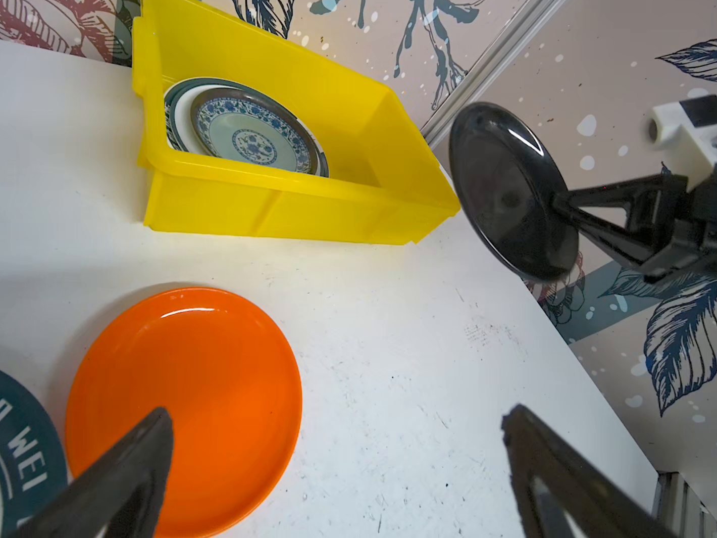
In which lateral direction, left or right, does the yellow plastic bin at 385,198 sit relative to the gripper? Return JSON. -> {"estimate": "right"}
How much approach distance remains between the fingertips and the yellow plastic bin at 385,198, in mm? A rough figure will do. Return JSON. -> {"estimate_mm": 271}
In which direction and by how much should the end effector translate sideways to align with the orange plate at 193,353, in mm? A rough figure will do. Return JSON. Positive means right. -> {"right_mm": -108}
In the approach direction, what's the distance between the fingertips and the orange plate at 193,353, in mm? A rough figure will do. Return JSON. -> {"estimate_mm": 127}
